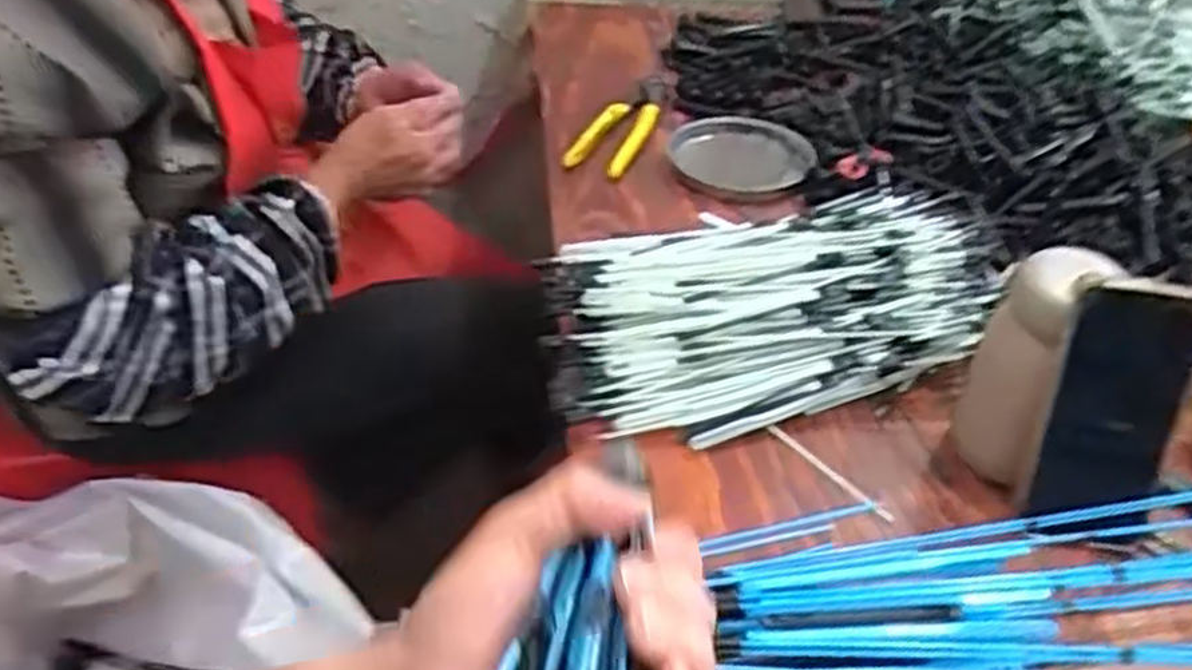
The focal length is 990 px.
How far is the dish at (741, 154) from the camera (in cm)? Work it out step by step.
Edge pixels: (667, 157), (816, 157)
True size across the line of sight ≈ 14.1 cm
Size in the image = 816 − 667 = 149 px
Distance = focal length × true size / size in the image = 990 × 14.1 / 149 = 93.7 cm
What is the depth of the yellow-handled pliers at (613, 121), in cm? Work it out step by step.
Edge pixels: (655, 75), (570, 172)
True size across the line of sight ≈ 12.5 cm
Size in the image = √((655 − 570)² + (172 − 75)²) = 129 px
Distance = focal length × true size / size in the image = 990 × 12.5 / 129 = 95.9 cm
